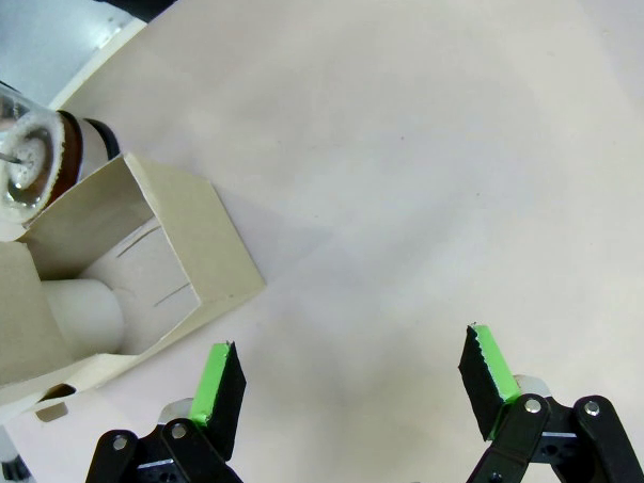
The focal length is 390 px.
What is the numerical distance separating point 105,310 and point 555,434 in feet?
0.883

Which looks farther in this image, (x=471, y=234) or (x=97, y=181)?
(x=471, y=234)

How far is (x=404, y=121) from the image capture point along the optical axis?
0.238 meters

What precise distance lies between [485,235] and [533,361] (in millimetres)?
89

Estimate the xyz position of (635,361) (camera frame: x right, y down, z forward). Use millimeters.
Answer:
(223, 85, 200)

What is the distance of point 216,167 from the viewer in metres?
0.255

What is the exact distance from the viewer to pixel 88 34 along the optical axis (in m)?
1.362

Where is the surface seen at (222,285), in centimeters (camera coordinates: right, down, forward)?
(-4.8, 2.1, 18.2)

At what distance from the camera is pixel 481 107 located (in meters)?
0.231

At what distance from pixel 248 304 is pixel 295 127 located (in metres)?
0.120

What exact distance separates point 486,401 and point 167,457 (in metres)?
0.095

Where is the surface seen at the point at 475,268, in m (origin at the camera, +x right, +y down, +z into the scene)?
(0.094, 0.016, 0.225)

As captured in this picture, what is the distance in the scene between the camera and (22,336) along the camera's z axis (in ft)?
0.451

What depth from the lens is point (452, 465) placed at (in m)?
0.217

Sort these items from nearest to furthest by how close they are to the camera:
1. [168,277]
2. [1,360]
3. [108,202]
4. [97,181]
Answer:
[1,360], [97,181], [108,202], [168,277]

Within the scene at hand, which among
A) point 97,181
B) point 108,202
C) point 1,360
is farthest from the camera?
point 108,202

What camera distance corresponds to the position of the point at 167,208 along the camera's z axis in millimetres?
168

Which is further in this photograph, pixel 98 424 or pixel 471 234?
pixel 98 424

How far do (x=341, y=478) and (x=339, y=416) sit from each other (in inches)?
1.87

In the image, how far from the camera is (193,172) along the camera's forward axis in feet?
0.843

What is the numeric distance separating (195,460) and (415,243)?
0.600 ft

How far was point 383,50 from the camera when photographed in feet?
0.798

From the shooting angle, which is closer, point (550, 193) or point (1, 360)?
point (1, 360)
